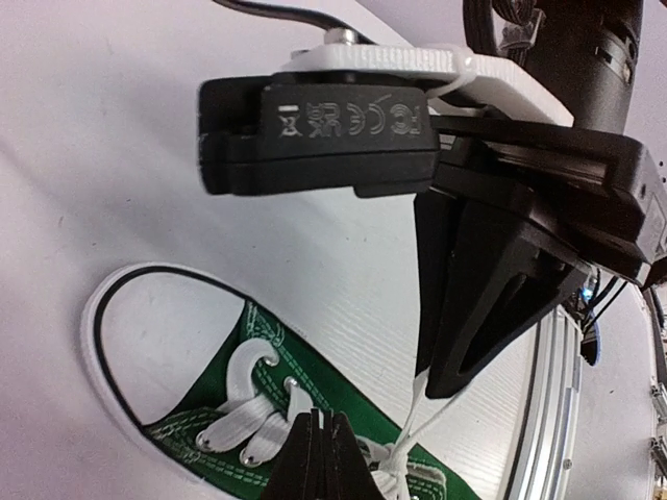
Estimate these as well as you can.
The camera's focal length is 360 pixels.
> Looking at this photo, would you say the spot at pixel (383, 22) is nearer to the camera than the spot at pixel (120, 417)?
Nope.
> Looking at this photo, would you say the spot at pixel (342, 51) is nearer to the camera than the spot at pixel (439, 338)?
Yep.
> Looking at this photo, would you say the spot at pixel (174, 439) is nearer to the camera than the spot at pixel (236, 14)?
Yep.
